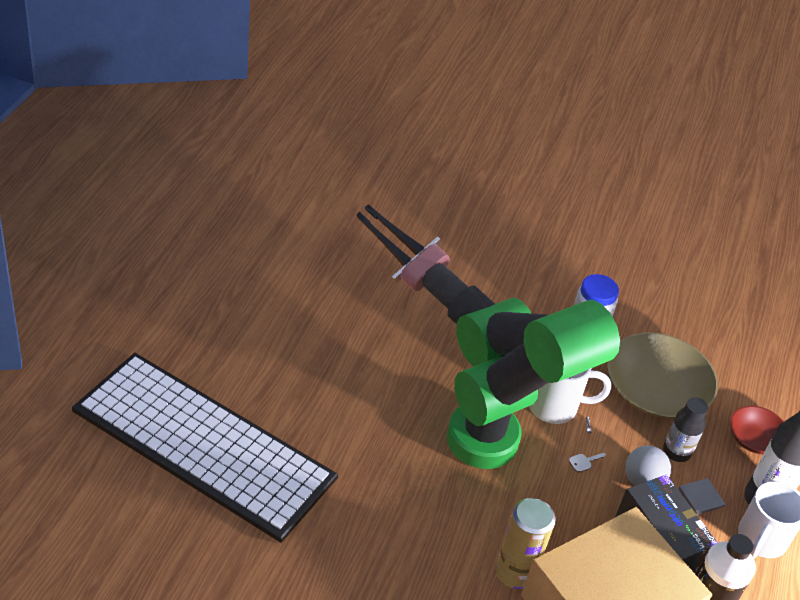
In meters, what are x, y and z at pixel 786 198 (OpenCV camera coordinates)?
(0.701, -0.184, 2.248)

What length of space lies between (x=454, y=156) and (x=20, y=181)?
74.7 centimetres

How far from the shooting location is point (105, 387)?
173.8 cm

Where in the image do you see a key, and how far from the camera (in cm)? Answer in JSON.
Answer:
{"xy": [583, 461], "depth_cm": 176.3}

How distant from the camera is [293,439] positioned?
1.734 m

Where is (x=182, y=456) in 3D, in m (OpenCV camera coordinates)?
(-0.293, 0.211, 1.671)

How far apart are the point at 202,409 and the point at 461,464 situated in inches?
14.58

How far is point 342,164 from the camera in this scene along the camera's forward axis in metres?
2.169

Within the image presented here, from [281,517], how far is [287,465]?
0.278ft

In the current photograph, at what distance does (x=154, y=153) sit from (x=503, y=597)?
0.998 meters

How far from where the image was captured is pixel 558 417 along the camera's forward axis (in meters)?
1.800

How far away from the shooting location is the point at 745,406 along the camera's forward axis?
1842 mm

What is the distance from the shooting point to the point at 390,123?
226.7 cm

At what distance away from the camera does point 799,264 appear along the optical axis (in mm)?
2124

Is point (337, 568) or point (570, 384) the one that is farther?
point (570, 384)

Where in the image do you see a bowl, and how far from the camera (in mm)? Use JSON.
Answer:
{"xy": [754, 427], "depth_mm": 1845}

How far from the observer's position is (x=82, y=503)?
1620mm

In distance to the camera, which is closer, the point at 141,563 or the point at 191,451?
the point at 141,563

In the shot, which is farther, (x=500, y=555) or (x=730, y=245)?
(x=730, y=245)
